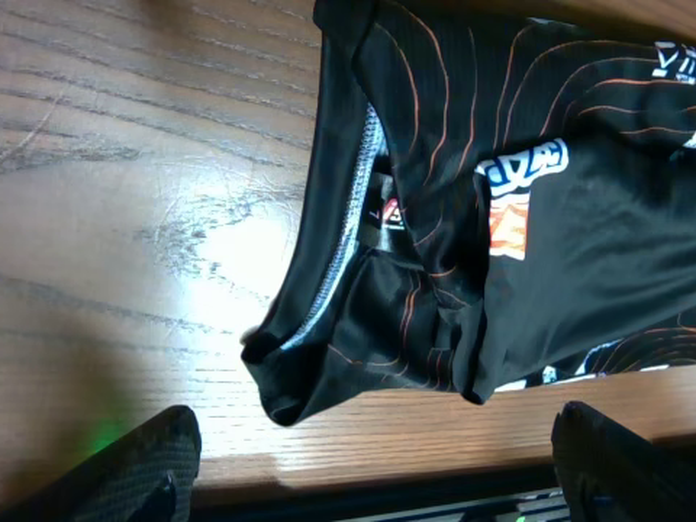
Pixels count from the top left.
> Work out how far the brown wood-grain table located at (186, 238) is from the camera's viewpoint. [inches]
7.0
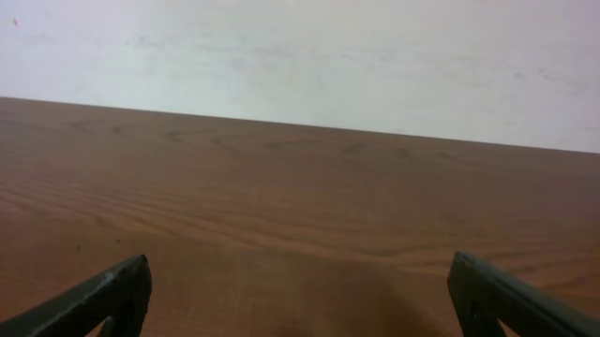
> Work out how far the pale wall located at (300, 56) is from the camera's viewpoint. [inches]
21.4
